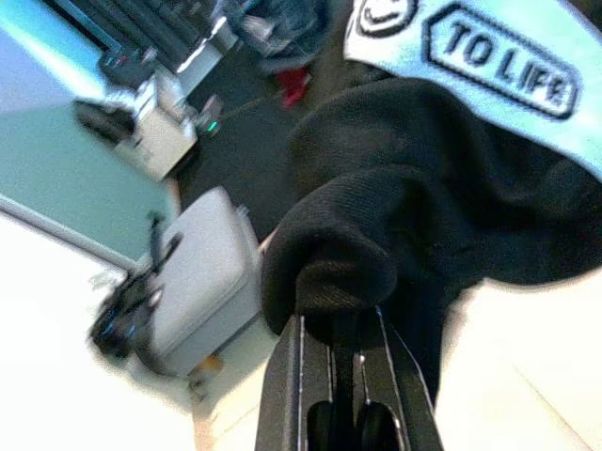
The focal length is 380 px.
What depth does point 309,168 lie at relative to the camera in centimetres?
10.6

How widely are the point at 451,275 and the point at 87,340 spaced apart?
3.932 feet

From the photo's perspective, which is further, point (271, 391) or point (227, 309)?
point (227, 309)

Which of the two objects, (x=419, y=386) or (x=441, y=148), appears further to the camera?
(x=441, y=148)

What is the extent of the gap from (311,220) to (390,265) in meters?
0.02

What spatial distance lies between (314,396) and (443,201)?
0.201 feet

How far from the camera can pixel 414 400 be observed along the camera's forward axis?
6.6 centimetres

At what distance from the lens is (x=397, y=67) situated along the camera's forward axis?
0.10 m

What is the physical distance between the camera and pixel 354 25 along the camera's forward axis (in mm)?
107

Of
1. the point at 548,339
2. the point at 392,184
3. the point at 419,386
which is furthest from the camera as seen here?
the point at 548,339

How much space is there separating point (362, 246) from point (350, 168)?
31mm

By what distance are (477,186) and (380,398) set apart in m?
0.07

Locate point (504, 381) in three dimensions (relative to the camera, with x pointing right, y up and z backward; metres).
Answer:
(0.447, -0.349, -0.835)

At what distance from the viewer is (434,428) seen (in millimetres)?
63

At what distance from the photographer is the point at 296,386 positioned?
0.07 m

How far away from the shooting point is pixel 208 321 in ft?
3.38

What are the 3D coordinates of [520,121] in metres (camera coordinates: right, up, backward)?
(0.061, 0.029, -0.106)

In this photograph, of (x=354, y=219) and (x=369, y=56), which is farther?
(x=369, y=56)

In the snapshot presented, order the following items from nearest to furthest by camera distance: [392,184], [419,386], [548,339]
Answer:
[419,386], [392,184], [548,339]

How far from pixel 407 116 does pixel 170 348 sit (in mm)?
1074

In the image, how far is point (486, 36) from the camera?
0.11m

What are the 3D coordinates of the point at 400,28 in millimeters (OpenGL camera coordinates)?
(28, 57, -109)

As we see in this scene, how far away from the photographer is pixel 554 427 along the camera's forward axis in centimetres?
75.8
